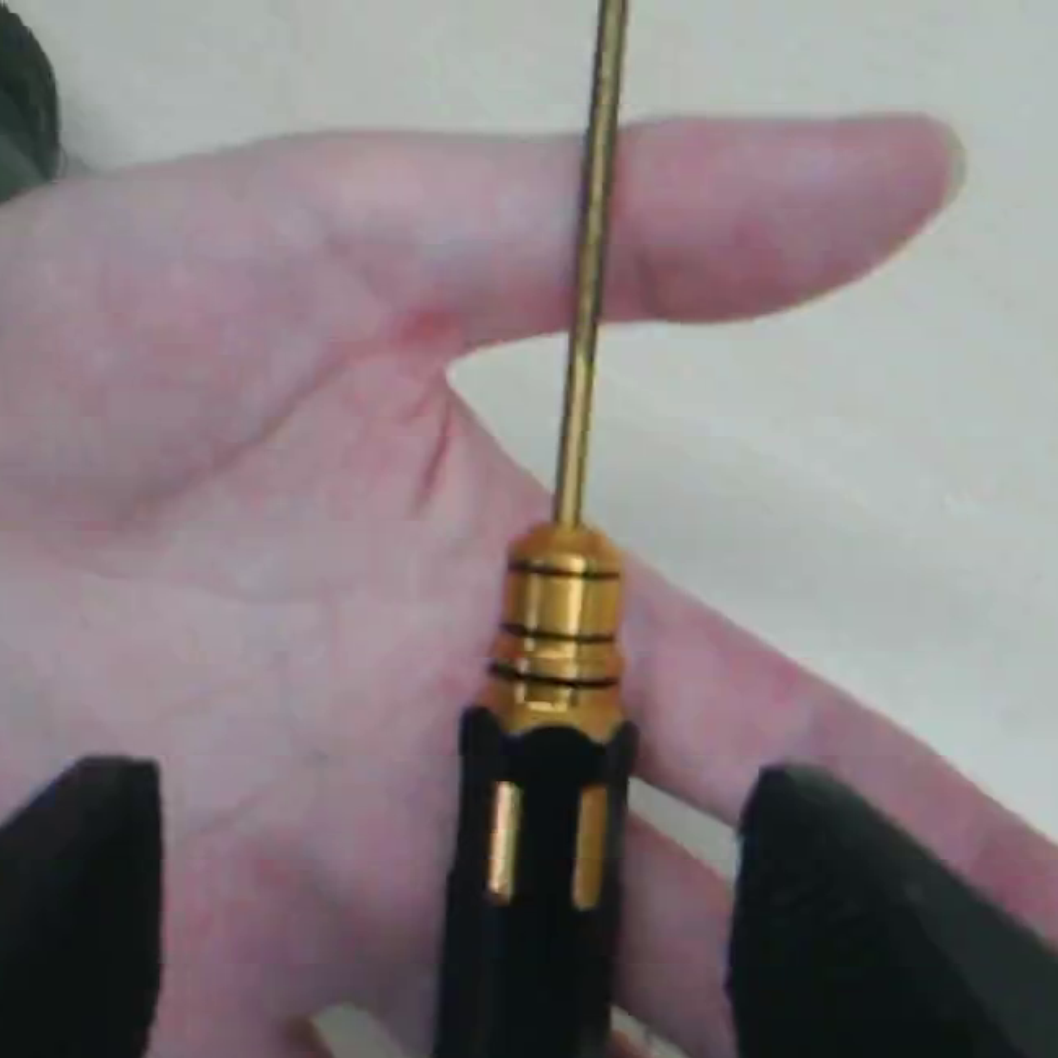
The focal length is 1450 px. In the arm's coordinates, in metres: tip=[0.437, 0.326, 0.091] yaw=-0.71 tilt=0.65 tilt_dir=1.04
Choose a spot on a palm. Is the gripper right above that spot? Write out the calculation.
Palm: at (191, 489)
Spot straight below the gripper: (469, 877)
Offset right in the picture ≈ -0.028 m
Offset up in the picture ≈ 0.038 m
Picture right, in the arm's axes = (cos(yaw), sin(yaw)) = (cos(-0.71), sin(-0.71)) = (0.758, -0.652)
Picture up, in the arm's axes = (-sin(yaw), cos(yaw)) = (0.652, 0.758)
Move = offset right × picture right + offset up × picture up = -0.028 × (0.758, -0.652) + 0.038 × (0.652, 0.758) = (0.004, 0.047) m
Target = tip + move = (0.437, 0.326) + (0.004, 0.047) = (0.441, 0.373) m
Distance to move = √(0.004² + 0.047²) = 0.047 m
Lined up (within 0.02 m)? 0.047 ≥ 0.02, so no
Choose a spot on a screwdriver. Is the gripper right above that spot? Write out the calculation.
Screwdriver: at (541, 913)
Spot straight below the gripper: (469, 877)
Offset right in the picture ≈ 0.006 m
Offset up in the picture ≈ -0.003 m
Picture right, in the arm's axes = (cos(yaw), sin(yaw)) = (cos(-0.71), sin(-0.71)) = (0.758, -0.652)
Picture up, in the arm's axes = (-sin(yaw), cos(yaw)) = (0.652, 0.758)
Move = offset right × picture right + offset up × picture up = 0.006 × (0.758, -0.652) + (-0.003) × (0.652, 0.758) = (0.003, -0.006) m
Target = tip + move = (0.437, 0.326) + (0.003, -0.006) = (0.440, 0.320) m
Distance to move = √(0.003² + (-0.006)²) = 0.007 m
Lined up (within 0.02 m)? 0.007 < 0.02, so yes
